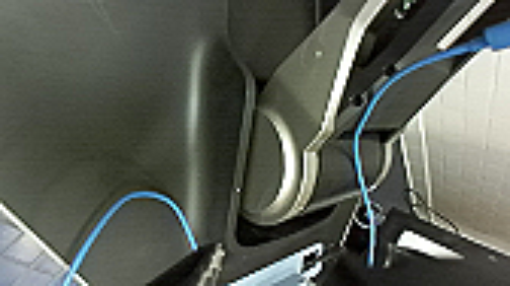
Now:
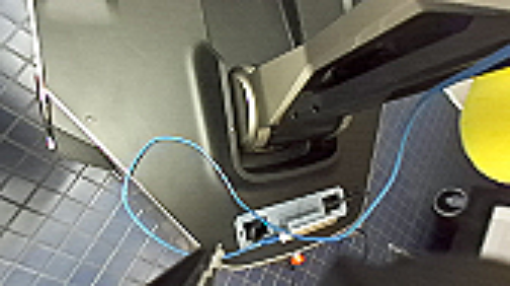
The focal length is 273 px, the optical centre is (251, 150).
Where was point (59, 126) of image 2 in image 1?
out of view
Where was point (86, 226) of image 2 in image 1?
out of view
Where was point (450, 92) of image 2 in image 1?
hidden
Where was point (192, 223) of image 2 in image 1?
out of view
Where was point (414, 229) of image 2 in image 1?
hidden
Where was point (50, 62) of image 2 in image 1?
out of view
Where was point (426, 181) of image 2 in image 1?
hidden
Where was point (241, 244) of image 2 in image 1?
out of view
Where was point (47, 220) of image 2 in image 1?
out of view
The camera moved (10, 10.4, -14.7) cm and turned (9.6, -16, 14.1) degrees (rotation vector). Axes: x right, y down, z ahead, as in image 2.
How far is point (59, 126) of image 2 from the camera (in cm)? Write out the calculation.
In image 1: out of view, so can't triangulate
Estimated depth ≈ 34.7 cm
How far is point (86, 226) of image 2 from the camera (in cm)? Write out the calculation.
In image 1: out of view, so can't triangulate
Estimated depth ≈ 61.4 cm
